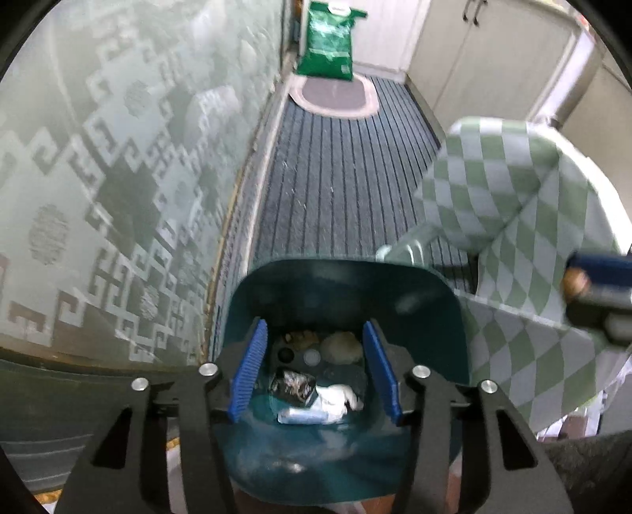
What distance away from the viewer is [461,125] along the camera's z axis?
0.678 feet

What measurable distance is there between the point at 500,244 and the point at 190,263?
351 millimetres

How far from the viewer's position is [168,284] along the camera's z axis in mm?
204

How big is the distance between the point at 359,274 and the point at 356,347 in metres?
0.255

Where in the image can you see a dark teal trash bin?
(343, 284)

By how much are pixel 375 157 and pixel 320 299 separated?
57.0cm

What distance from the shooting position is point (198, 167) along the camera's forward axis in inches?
9.46

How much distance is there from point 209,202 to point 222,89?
0.528ft

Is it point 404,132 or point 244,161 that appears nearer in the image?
point 244,161

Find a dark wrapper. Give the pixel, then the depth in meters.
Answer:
(292,385), 0.386 meters

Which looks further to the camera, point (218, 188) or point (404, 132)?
point (404, 132)

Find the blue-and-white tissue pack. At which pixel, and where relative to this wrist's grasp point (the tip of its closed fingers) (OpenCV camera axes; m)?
(304,415), offset (-0.017, 0.236, 0.238)

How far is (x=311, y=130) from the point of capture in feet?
2.343

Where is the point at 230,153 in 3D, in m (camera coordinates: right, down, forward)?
(-0.135, -0.176, 0.347)

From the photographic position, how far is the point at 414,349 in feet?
0.924

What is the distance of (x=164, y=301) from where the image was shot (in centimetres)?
19.5

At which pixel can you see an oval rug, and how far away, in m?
(335, 95), 0.840 m

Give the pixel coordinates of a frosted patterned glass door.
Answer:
(98, 178)

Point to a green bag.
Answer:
(328,39)

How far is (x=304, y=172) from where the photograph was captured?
629 millimetres

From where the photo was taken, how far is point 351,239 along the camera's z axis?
21.99 inches

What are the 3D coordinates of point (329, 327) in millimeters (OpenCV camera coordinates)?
(27, 117, 429)

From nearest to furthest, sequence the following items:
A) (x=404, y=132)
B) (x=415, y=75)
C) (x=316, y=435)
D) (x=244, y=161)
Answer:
(x=316, y=435) < (x=244, y=161) < (x=404, y=132) < (x=415, y=75)
